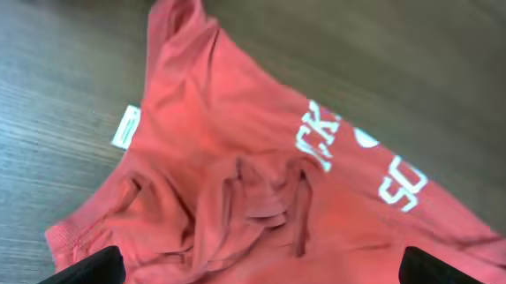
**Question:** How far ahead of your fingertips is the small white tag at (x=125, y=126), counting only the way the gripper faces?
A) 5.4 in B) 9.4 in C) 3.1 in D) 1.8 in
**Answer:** A

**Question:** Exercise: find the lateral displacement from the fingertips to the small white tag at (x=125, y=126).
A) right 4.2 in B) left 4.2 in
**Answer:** B

